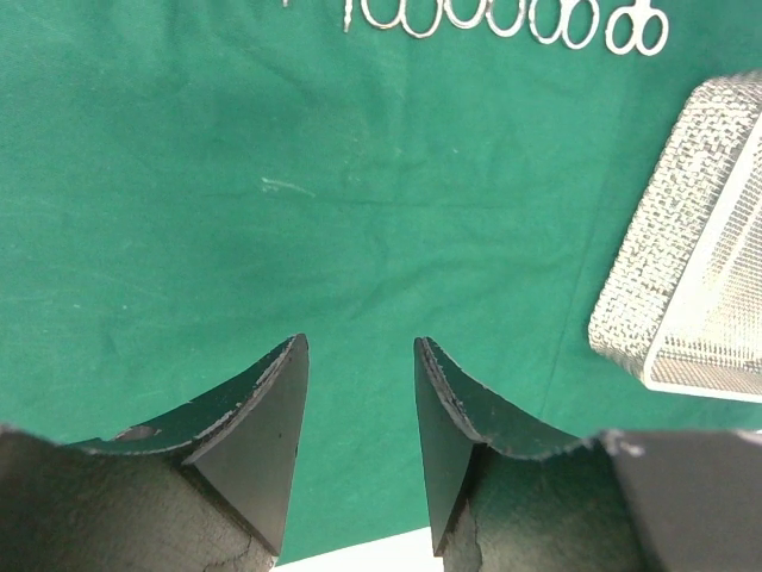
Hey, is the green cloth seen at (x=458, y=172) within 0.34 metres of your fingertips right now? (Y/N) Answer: Y
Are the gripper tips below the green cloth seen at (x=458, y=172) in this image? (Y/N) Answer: Y.
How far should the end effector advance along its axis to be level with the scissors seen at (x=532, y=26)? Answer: 23.0 centimetres.
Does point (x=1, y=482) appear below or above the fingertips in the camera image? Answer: Point (x=1, y=482) appears below the fingertips in the camera image.
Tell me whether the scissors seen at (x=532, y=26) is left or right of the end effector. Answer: Right, as far as I can tell.
